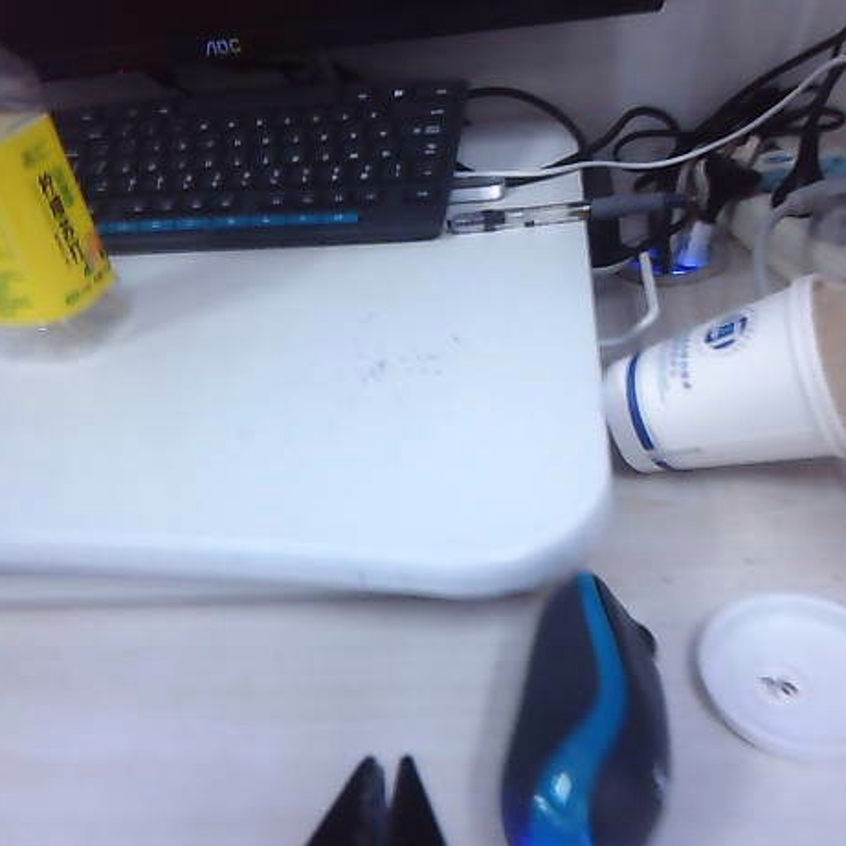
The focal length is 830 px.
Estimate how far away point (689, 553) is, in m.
0.344
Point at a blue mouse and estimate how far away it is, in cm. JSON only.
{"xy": [584, 779], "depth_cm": 21.7}
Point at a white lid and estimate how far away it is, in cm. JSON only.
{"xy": [804, 678], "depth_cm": 29.0}
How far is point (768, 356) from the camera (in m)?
0.313
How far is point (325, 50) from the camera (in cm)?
52.9
